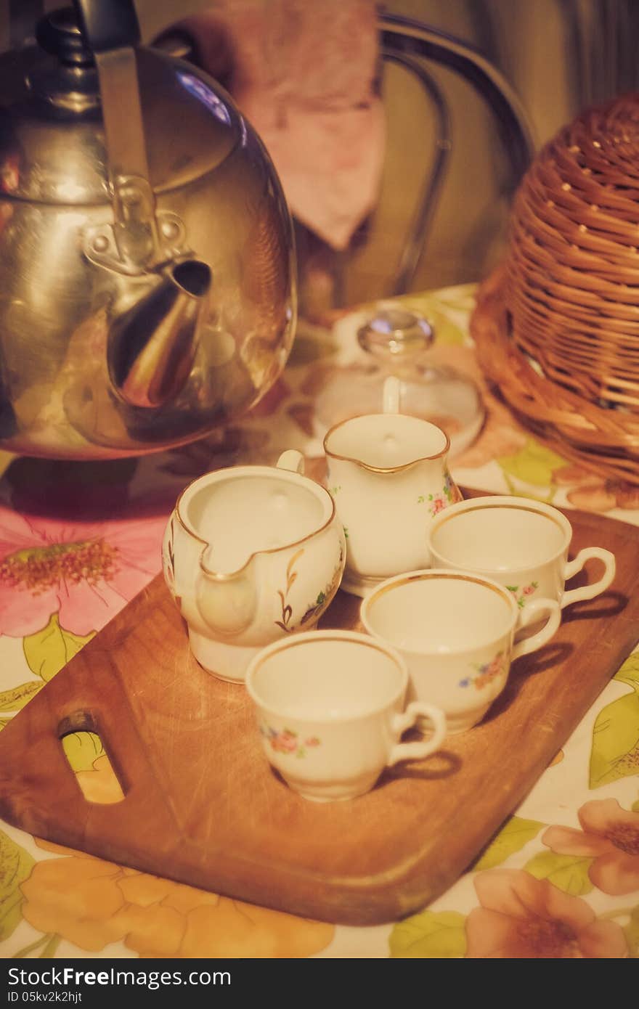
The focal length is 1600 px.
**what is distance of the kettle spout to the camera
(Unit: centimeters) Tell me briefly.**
Maybe 80.6 cm.

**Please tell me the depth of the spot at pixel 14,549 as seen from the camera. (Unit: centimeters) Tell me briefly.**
93.7 cm, roughly.

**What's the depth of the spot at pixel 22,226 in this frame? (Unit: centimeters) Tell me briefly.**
Estimated at 79.9 cm.

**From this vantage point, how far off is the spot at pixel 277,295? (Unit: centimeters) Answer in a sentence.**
Its depth is about 88.3 cm.

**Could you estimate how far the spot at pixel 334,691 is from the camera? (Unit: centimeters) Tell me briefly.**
74.9 cm, roughly.

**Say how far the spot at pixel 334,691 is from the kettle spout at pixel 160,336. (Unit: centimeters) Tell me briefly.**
roughly 20.1 cm

